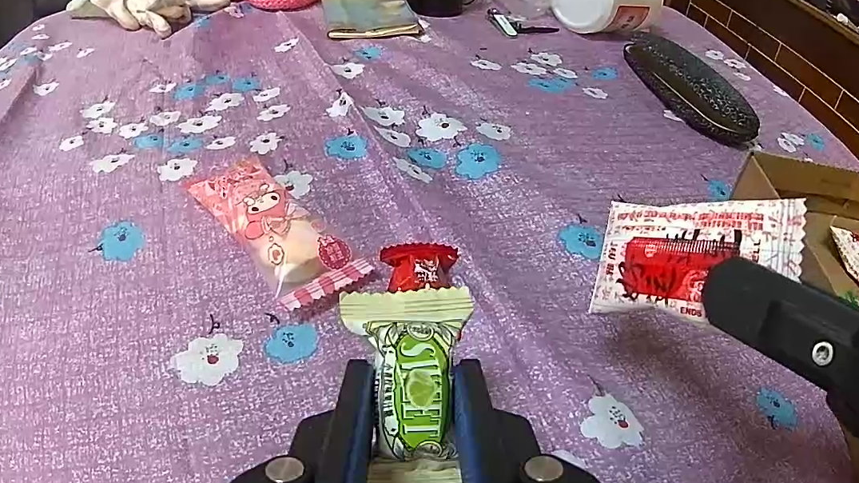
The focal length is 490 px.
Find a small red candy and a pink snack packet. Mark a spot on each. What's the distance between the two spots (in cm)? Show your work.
Small red candy: at (418, 264), depth ≈ 18.7 cm
Pink snack packet: at (274, 228), depth ≈ 19.3 cm
Offset in the image plane ≈ 6.0 cm
Depth offset = 19.3 - 18.7 = 0.6 cm
Distance = √(offset in the image plane² + depth offset²) = √(6.0² + 0.6²) = 6.0 cm
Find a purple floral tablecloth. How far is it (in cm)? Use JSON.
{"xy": [162, 348], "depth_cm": 16.8}
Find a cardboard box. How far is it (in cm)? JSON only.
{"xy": [817, 188], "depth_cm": 25.5}
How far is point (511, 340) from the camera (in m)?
0.179
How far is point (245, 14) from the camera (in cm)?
42.0
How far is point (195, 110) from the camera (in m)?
0.292
